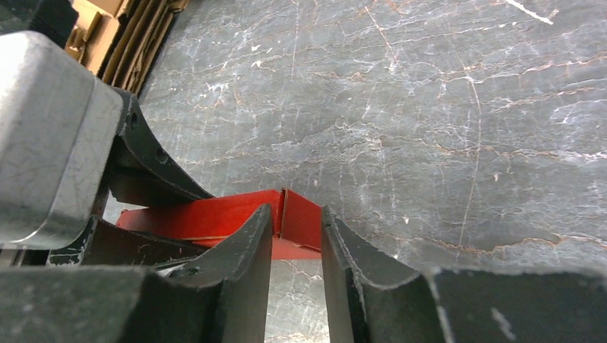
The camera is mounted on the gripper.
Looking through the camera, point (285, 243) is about 165 mm away.
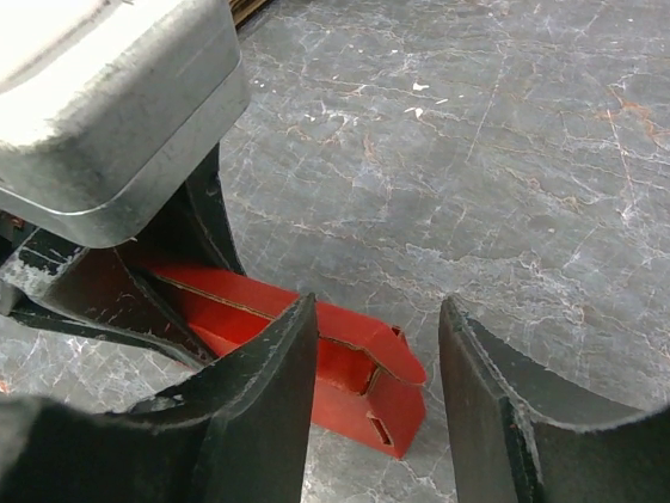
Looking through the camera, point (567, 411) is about 67 mm away.
